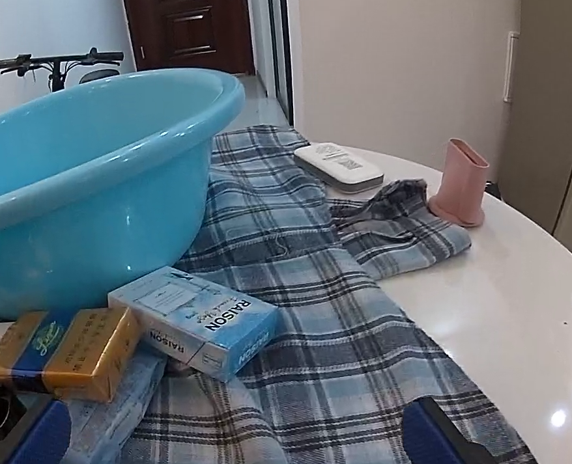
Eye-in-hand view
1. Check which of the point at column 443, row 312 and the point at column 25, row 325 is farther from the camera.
The point at column 443, row 312, I'd say.
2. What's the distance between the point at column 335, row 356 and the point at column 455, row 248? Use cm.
The distance is about 13.9 cm.
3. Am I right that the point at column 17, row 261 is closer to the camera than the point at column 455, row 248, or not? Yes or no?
Yes.
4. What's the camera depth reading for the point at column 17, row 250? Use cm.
It's roughly 17.6 cm from the lens.
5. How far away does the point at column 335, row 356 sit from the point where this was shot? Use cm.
About 22.7 cm from the camera.
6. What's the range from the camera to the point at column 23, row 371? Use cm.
16.4 cm, roughly.
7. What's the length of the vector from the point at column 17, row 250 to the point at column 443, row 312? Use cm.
Approximately 26.5 cm.
